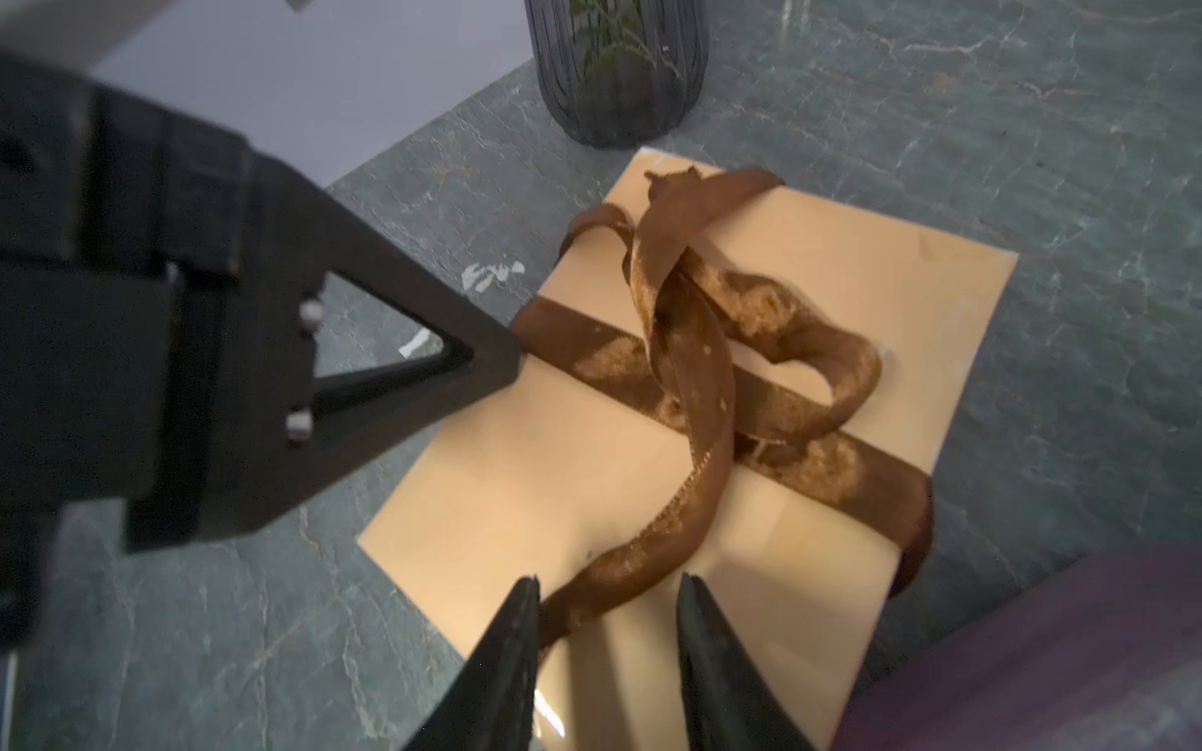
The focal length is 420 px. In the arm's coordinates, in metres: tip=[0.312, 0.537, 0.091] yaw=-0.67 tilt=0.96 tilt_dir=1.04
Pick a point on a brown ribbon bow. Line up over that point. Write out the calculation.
Brown ribbon bow: at (702, 365)
Where the gripper would land: (610, 604)
Gap right in the picture ≈ 0.027 m
Gap up in the picture ≈ 0.055 m
Picture right, in the arm's axes = (cos(yaw), sin(yaw)) = (cos(-0.67), sin(-0.67)) = (0.784, -0.621)
Picture up, in the arm's axes = (-sin(yaw), cos(yaw)) = (0.621, 0.784)
Move = gap right · picture right + gap up · picture up = 0.027 · (0.784, -0.621) + 0.055 · (0.621, 0.784) = (0.055, 0.026) m
New position = tip + move = (0.312, 0.537) + (0.055, 0.026) = (0.367, 0.563) m
Length of the move = √(0.055² + 0.026²) = 0.061 m
Lined up already (within 0.02 m)? 0.061 ≥ 0.02, so no
